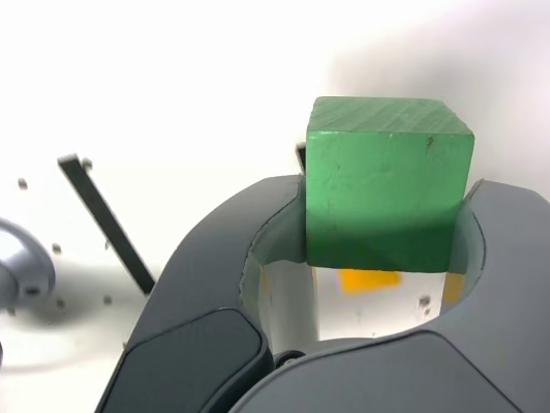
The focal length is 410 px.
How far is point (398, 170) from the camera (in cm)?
9.6
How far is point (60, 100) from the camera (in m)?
0.299
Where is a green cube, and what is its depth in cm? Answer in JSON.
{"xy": [388, 159], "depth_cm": 9.6}
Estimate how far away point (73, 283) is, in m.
0.393
